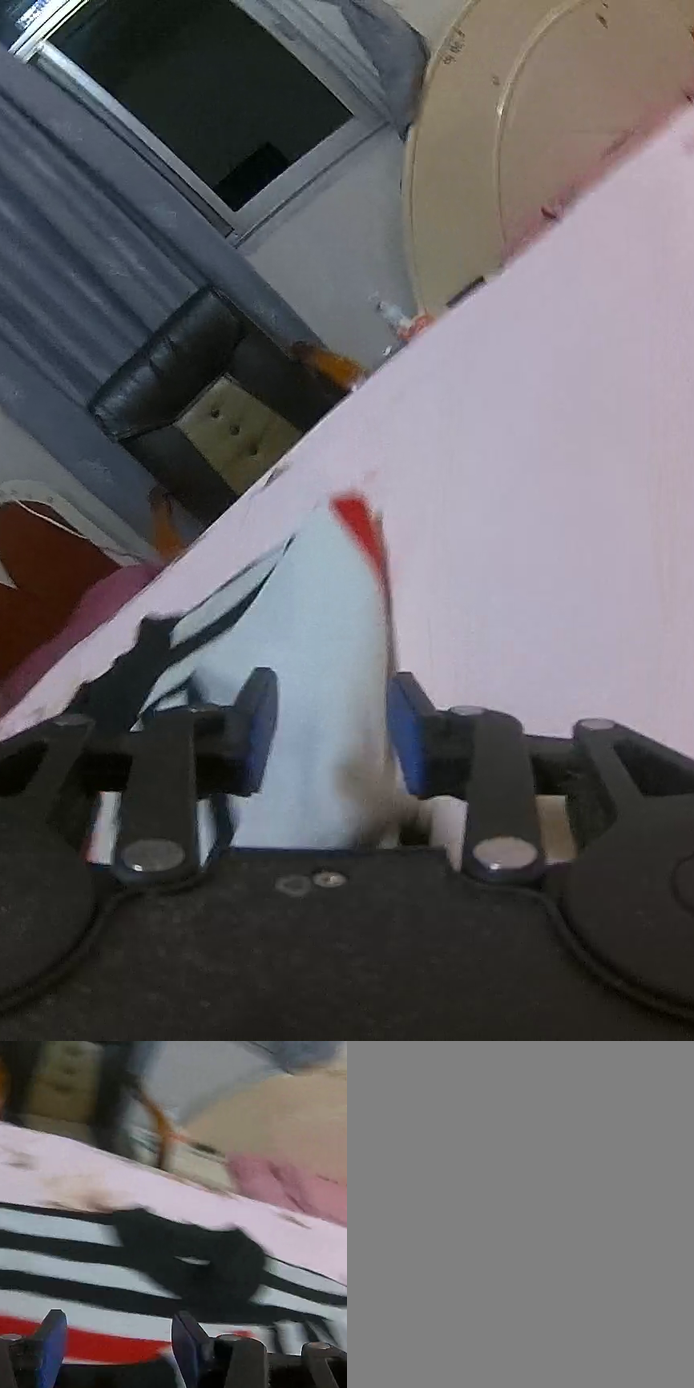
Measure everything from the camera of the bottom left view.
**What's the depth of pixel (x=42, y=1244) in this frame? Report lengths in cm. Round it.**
25 cm

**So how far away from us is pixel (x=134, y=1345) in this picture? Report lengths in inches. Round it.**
9 in

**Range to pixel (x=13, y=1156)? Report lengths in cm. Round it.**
32 cm

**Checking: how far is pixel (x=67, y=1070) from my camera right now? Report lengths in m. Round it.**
1.19 m

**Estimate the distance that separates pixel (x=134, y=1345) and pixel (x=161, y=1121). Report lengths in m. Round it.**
1.01 m

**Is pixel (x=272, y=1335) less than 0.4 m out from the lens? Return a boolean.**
True

